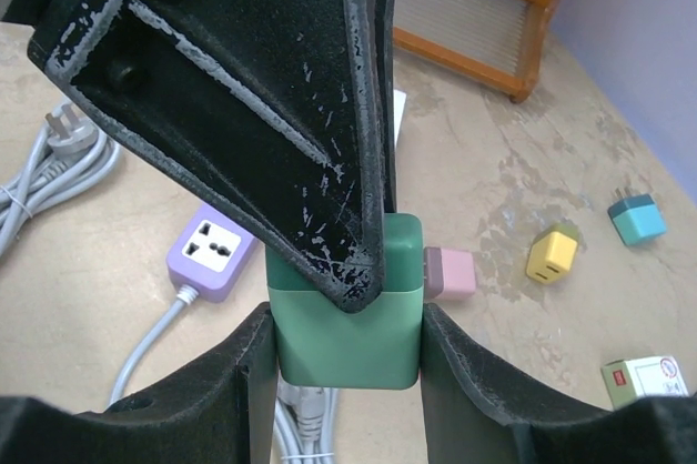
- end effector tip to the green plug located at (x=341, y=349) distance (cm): 2.0
